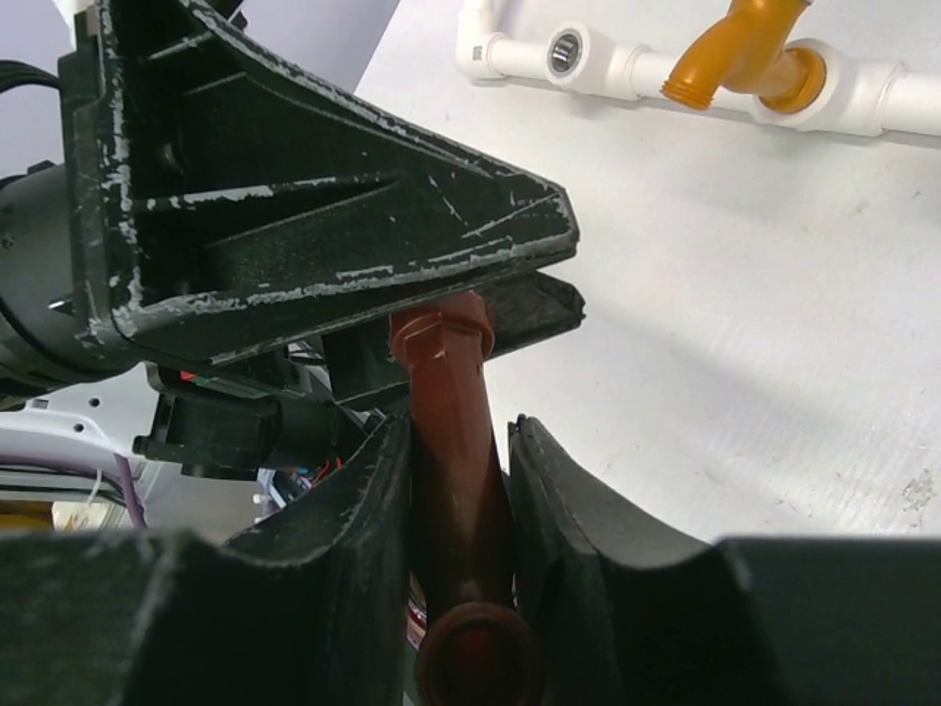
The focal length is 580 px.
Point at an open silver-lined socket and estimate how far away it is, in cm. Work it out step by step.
Location: (566, 50)
Edge pixels: (565, 31), (565, 75)
Size in the image = 75 - 31 = 44 px
Actual size: about 2.6 cm
Depth = focal length * actual size / size in the image = 580 * 2.6 / 44 = 34.3 cm
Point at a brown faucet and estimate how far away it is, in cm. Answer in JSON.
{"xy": [450, 486], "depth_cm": 11.6}
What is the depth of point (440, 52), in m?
0.542
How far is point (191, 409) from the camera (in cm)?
38.3
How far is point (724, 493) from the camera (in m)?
0.295
